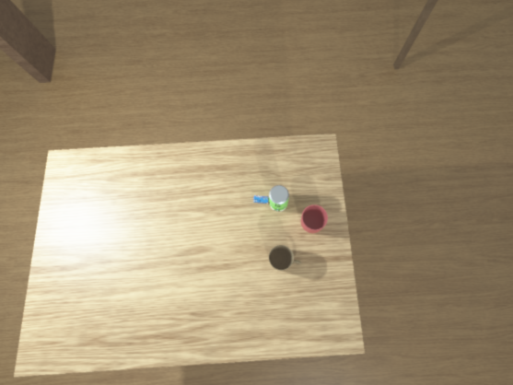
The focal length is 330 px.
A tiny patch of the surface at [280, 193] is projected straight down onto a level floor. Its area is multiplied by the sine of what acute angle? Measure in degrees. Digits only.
90
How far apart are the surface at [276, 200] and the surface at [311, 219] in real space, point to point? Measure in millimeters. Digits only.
176
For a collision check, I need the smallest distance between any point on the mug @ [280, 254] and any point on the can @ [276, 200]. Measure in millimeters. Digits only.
128
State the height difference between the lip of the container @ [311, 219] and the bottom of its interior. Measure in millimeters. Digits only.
70
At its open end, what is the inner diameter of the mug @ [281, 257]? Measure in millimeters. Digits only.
80
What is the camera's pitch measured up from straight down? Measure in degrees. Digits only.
16
